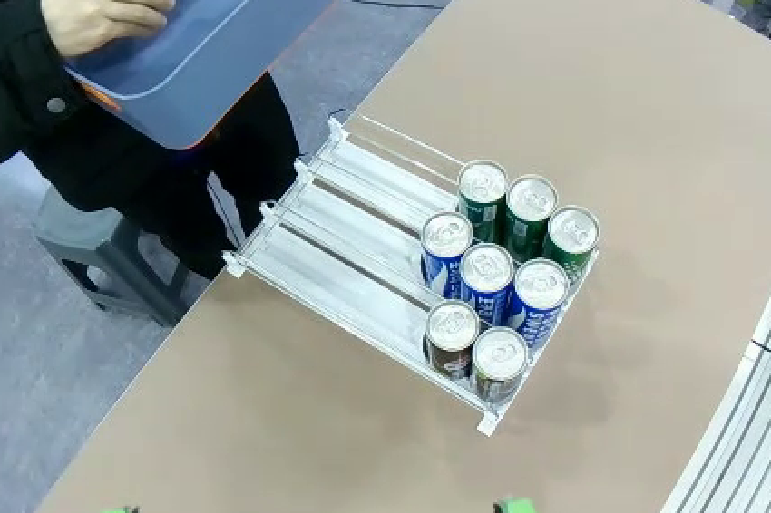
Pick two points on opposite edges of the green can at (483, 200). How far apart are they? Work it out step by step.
Real span ≈ 4.6 cm
Opposite edges: (460, 199), (505, 202)
Apparent span = sqrt((505 - 460)^2 + (202 - 199)^2) = 45 px
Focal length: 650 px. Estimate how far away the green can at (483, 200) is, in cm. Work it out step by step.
Distance = focal length * real span / apparent span = 650 * 4.6 / 45 = 66.4 cm
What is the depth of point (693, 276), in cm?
69.9
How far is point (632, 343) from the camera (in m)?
0.690
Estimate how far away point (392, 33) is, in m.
2.055
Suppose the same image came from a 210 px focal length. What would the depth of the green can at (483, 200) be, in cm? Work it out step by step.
Distance = focal length * real span / apparent span = 210 * 4.6 / 45 = 21.5 cm
